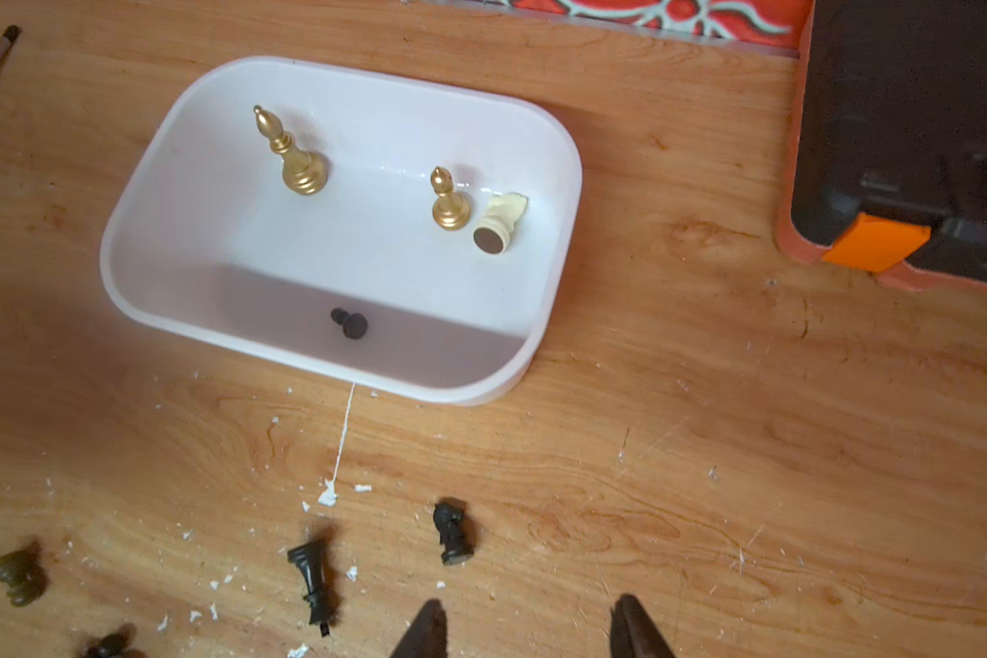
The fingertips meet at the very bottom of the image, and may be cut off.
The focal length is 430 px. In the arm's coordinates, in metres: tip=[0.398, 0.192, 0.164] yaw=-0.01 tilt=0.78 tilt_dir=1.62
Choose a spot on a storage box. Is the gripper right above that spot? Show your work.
Storage box: pixel (342, 227)
Where the gripper would land: (549, 566)
Error right in the image ~ -0.144 m
Error up in the image ~ 0.202 m
Image right, in the arm's axes = (cos(yaw), sin(yaw)) = (cos(-0.01), sin(-0.01)) = (1.000, -0.010)
Image up, in the arm's axes = (-sin(yaw), cos(yaw)) = (0.010, 1.000)
Move = error right * image right + error up * image up = -0.144 * (1.000, -0.010) + 0.202 * (0.010, 1.000) = (-0.142, 0.203) m
New position = tip + move = (0.398, 0.192) + (-0.142, 0.203) = (0.256, 0.395) m
Length of the move = sqrt((-0.142)**2 + 0.203**2) = 0.248 m
Lined up (within 0.02 m)? 0.248 >= 0.02, so no
